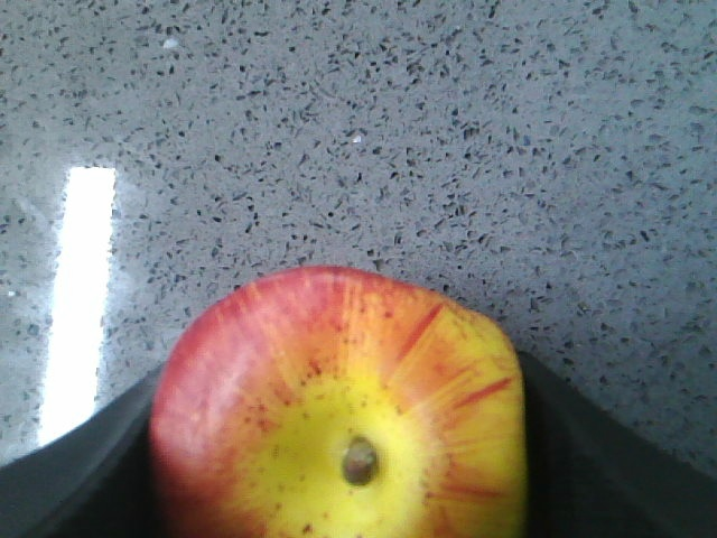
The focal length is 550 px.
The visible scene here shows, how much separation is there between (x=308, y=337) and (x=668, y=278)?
11.4 centimetres

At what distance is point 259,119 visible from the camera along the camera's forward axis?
0.164 metres

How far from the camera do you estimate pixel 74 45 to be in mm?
170

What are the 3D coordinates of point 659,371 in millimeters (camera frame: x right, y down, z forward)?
(81, 32, 149)

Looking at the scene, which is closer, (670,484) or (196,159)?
(670,484)

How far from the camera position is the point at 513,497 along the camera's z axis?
3.25 inches

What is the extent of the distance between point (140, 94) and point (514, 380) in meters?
0.137

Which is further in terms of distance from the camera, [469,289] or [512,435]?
[469,289]

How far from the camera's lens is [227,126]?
164 mm

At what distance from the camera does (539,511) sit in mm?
91

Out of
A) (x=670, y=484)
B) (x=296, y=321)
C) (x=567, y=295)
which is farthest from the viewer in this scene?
(x=567, y=295)

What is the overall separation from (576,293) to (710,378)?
4.1cm

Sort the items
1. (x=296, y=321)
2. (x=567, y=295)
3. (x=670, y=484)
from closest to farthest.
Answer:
(x=670, y=484) < (x=296, y=321) < (x=567, y=295)

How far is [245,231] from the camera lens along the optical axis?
0.522 ft

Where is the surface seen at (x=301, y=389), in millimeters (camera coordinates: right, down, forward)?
(-9, 22, 89)

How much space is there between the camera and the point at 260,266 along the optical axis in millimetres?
157

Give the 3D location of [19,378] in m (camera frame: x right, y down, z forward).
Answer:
(-0.093, 0.035, 0.154)

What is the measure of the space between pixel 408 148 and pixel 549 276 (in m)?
0.054

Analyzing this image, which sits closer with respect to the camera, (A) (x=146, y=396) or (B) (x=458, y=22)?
(A) (x=146, y=396)

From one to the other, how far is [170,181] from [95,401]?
65 mm

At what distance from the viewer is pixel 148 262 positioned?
6.23 inches

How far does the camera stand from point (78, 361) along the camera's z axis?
0.155m

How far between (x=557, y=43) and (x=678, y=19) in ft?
0.121
